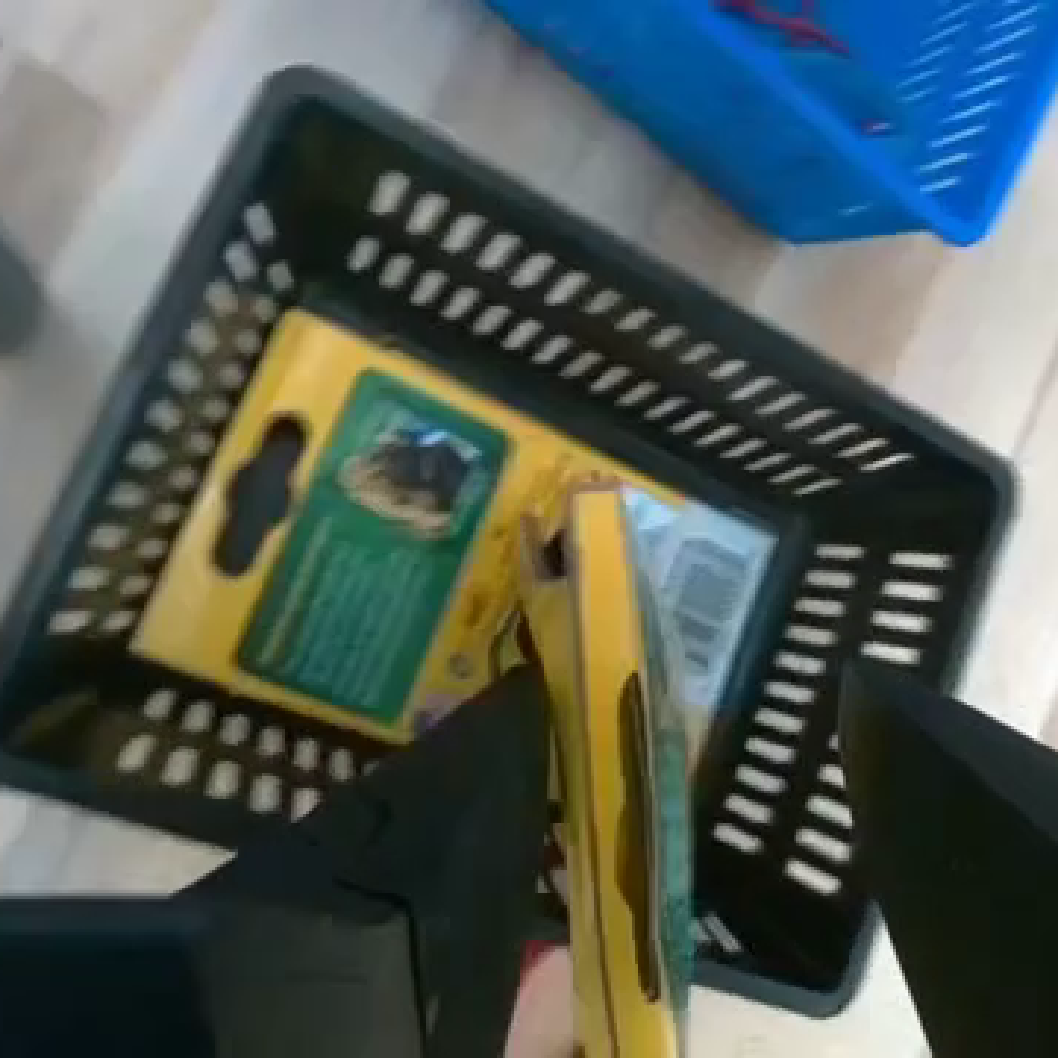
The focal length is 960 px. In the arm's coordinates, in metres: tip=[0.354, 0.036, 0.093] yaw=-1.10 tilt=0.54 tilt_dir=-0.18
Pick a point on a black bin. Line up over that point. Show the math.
Black bin: pixel (351, 210)
Spot straight below the gripper: (505, 660)
Offset right in the picture ≈ -0.037 m
Offset up in the picture ≈ 0.079 m
Picture right, in the arm's axes = (cos(yaw), sin(yaw)) = (cos(-1.10), sin(-1.10)) = (0.454, -0.891)
Picture up, in the arm's axes = (-sin(yaw), cos(yaw)) = (0.891, 0.454)
Move = offset right × picture right + offset up × picture up = -0.037 × (0.454, -0.891) + 0.079 × (0.891, 0.454) = (0.054, 0.069) m
Target = tip + move = (0.354, 0.036) + (0.054, 0.069) = (0.408, 0.105) m
Distance to move = √(0.054² + 0.069²) = 0.088 m
Lined up before moving (within 0.02 m)? 0.088 ≥ 0.02, so no
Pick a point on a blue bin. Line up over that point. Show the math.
Blue bin: pixel (859, 142)
Spot straight below the gripper: (505, 660)
Offset right in the picture ≈ 0.051 m
Offset up in the picture ≈ 0.096 m
Picture right, in the arm's axes = (cos(yaw), sin(yaw)) = (cos(-1.10), sin(-1.10)) = (0.454, -0.891)
Picture up, in the arm's axes = (-sin(yaw), cos(yaw)) = (0.891, 0.454)
Move = offset right × picture right + offset up × picture up = 0.051 × (0.454, -0.891) + 0.096 × (0.891, 0.454) = (0.109, -0.002) m
Target = tip + move = (0.354, 0.036) + (0.109, -0.002) = (0.463, 0.034) m
Distance to move = √(0.109² + (-0.002)²) = 0.109 m
Lined up before moving (within 0.02 m)? 0.109 ≥ 0.02, so no
